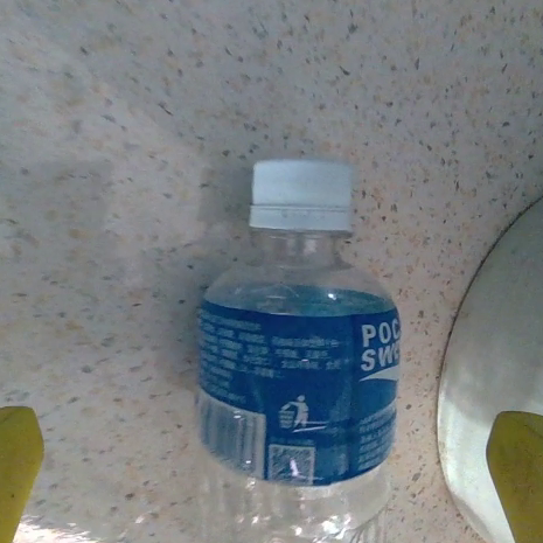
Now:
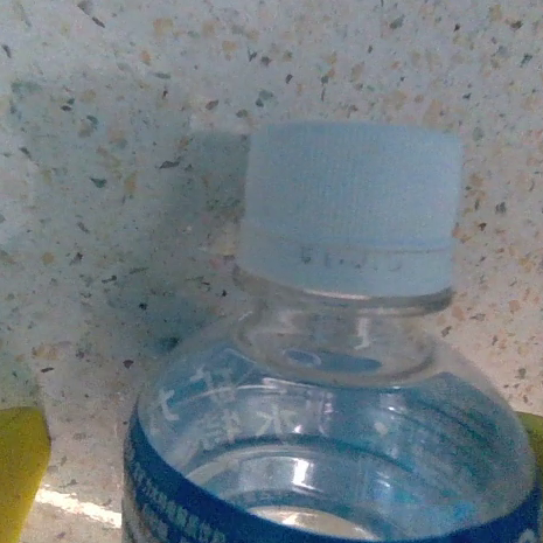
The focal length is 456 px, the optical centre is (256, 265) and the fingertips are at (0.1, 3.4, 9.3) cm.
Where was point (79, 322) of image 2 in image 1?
[154, 276]
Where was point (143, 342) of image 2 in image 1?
[190, 288]
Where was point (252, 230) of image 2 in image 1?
[257, 208]
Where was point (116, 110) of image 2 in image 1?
[176, 156]
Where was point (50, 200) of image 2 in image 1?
[142, 205]
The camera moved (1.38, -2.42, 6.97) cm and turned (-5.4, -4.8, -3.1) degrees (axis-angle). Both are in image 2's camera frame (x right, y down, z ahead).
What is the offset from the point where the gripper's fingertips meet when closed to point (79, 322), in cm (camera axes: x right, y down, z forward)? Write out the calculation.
Same point in image 1: (154, 276)
Lens distortion: small
Corrected for the turn = (154, 276) rotated by (5.4, 4.8, 3.1) degrees = (194, 229)
Parallax in x = 194 - 79 = 115 px
Pixels from centre = 194 - 256 = -62 px
Depth = (focal length * move right - pixels from centre * move ahead) / parallax = (456 * 1.38 - (-62) * 6.97) / 115 = (629.28 - (-432.14)) / 115 = 1061.42 / 115 = 9.2 cm
Right of the camera = (x - centre x) * depth / focal length = (79 - 256) * 9.2 / 456 = -3.6 cm
Down from the camera = (y - centre y) * depth / focal length = (322 - 265) * 9.2 / 456 = 1.1 cm
Offset = (right, down, depth) - fingertips = (-3.6, 1.1, 9.2) - (0.1, 3.4, 9.3) = (-3.7, -2.3, -0.1) cm
Is that point where the fingertips would close? no
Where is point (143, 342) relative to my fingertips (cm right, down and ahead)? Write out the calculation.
Same point in image 1: (190, 288)
Lens distortion: small
Corrected for the turn = (190, 288) rotated by (5.4, 4.8, 3.1) degrees = (229, 242)
Parallax in y = 242 - 342 = -100 px
Pixels from centre = 242 - 265 = -23 px
Depth = (focal length * move down - pixels from centre * move ahead) / parallax = (456 * (-2.42) - (-23) * 6.97) / (-100) = (-1103.52 - (-160.31)) / (-100) = -943.21 / (-100) = 9.4 cm
Right of the camera = (x - centre x) * depth / focal length = (143 - 256) * 9.4 / 456 = -2.3 cm
Down from the camera = (y - centre y) * depth / focal length = (342 - 265) * 9.4 / 456 = 1.6 cm
Offset = (right, down, depth) - fingertips = (-2.3, 1.6, 9.4) - (0.1, 3.4, 9.3) = (-2.4, -1.8, 0.1) cm
Is that point where the fingertips would close? maybe
